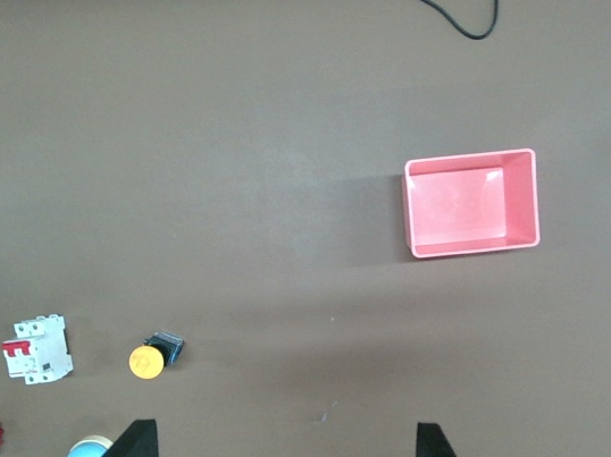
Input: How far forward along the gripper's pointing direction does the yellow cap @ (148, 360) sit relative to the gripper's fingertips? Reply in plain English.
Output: The along-axis distance from the fingertips to the yellow cap @ (148, 360) works out to 341 millimeters.
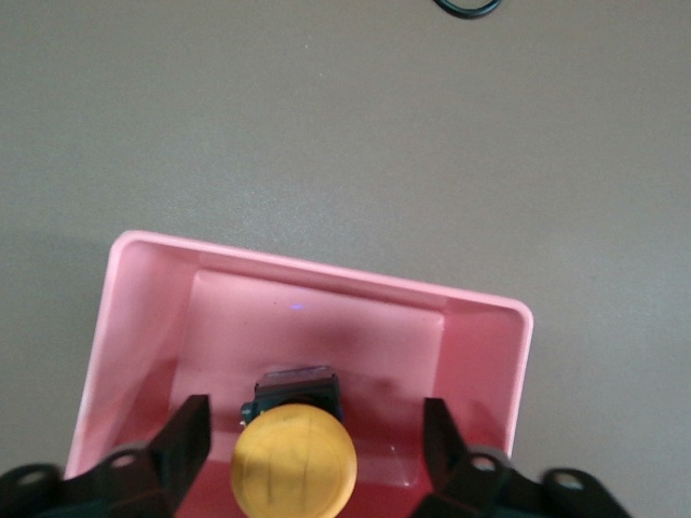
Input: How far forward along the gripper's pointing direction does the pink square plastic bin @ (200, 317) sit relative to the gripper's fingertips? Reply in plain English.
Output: The along-axis distance from the fingertips to the pink square plastic bin @ (200, 317) works out to 43 millimeters.
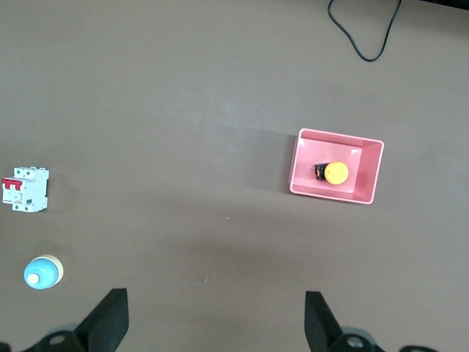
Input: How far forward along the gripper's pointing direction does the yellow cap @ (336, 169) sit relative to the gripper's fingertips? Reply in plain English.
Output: The along-axis distance from the fingertips to the yellow cap @ (336, 169) works out to 339 millimeters.
